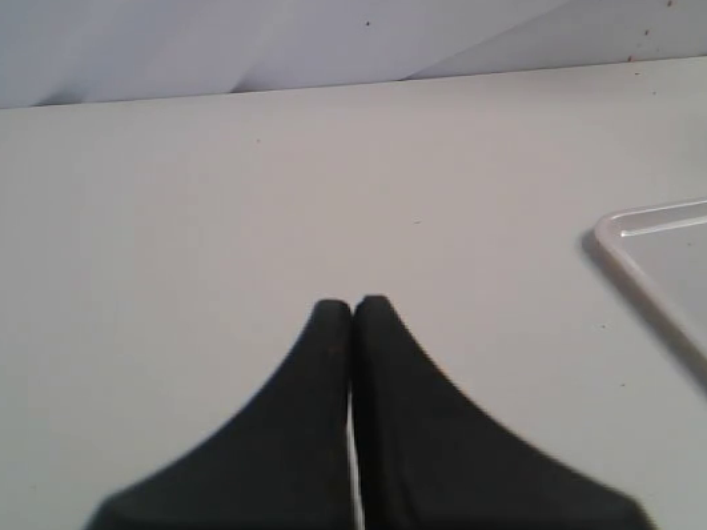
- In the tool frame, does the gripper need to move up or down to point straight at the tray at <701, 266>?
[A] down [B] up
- A
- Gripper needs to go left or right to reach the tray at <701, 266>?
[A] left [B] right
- B
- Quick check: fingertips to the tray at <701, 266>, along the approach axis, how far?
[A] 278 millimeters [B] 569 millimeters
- A
